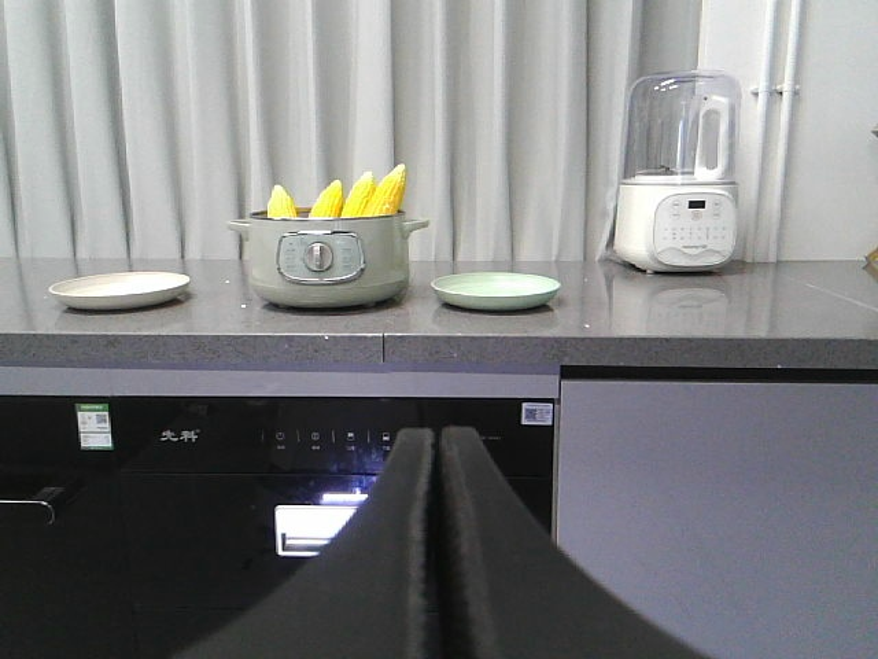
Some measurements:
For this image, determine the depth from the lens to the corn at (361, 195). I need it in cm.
approximately 111.6 cm
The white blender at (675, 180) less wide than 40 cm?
yes
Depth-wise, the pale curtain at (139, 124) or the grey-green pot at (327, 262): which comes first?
the grey-green pot
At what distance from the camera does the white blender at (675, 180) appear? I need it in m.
approximately 1.272 m
